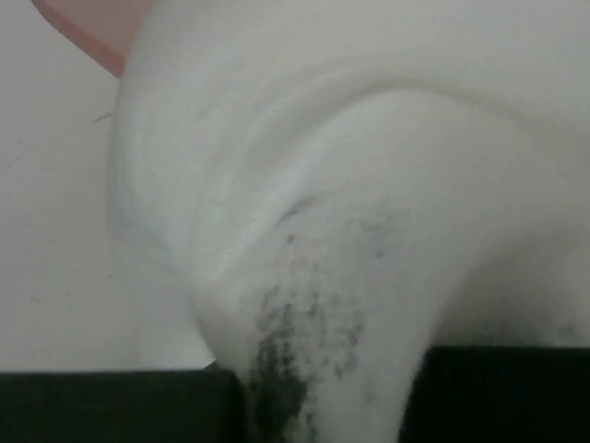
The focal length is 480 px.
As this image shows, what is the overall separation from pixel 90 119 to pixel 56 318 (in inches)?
8.56

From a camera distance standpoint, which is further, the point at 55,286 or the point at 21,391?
the point at 55,286

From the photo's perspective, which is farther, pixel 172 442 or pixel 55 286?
pixel 55 286

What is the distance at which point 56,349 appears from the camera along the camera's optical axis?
1.781 feet

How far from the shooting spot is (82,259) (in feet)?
1.763

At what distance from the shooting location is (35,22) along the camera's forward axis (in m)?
0.482

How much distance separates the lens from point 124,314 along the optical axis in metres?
0.564

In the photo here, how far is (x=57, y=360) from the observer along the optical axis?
545 millimetres

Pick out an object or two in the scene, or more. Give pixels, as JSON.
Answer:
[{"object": "pillow", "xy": [421, 100]}]

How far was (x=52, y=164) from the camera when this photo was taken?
510 millimetres

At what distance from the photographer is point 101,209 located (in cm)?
53.6

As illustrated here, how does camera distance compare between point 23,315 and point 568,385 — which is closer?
point 568,385

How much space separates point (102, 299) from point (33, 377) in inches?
22.01

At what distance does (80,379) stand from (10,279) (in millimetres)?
554

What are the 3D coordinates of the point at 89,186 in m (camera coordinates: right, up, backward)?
(-0.220, 0.037, -0.527)

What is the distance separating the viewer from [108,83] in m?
0.516

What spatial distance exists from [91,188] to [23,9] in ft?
0.603

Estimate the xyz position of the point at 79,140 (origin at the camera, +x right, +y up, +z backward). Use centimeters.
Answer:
(-22.6, 8.5, -51.6)
